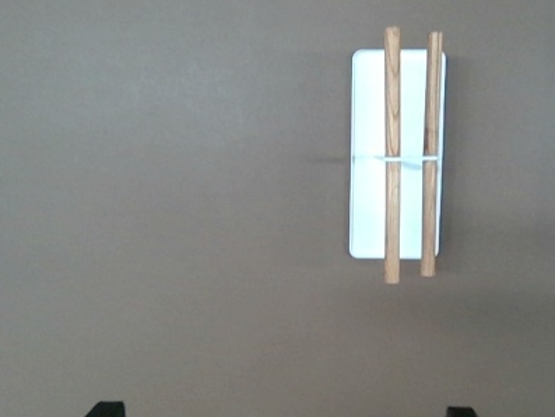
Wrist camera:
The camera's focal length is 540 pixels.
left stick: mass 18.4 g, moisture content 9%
Tell me how far it is between the white tray at (x=368, y=143) and the spot at pixel (x=90, y=360).
Answer:
44.8 cm
How far does the camera sit from the white tray at (x=368, y=143)?
Answer:
61.7 cm
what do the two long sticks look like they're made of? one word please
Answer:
wood
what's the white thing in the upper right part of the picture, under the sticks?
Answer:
a white rectangular tray or box
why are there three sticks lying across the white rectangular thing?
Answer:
there are only two sticks
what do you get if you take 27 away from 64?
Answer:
64 minus 27 is 37.
From where this photo was taken, how far away is the spot at pixel (x=218, y=288)?
Answer:
68.0 cm
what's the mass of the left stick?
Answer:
the left stick has a mass of 18.4 g.
Guess how far the spot at pixel (x=207, y=119) is from the lens.
Answer:
65.8 cm
